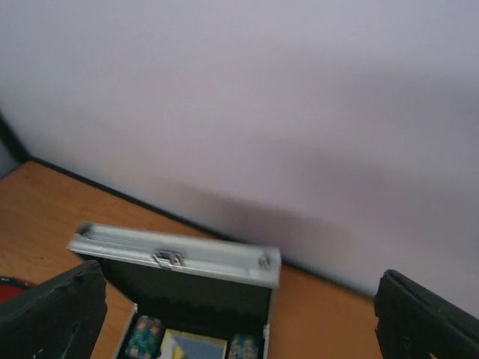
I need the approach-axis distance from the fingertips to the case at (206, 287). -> about 143 mm
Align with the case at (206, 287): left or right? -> left
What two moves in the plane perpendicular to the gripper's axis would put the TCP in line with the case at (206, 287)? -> 37 mm left, then 165 mm down
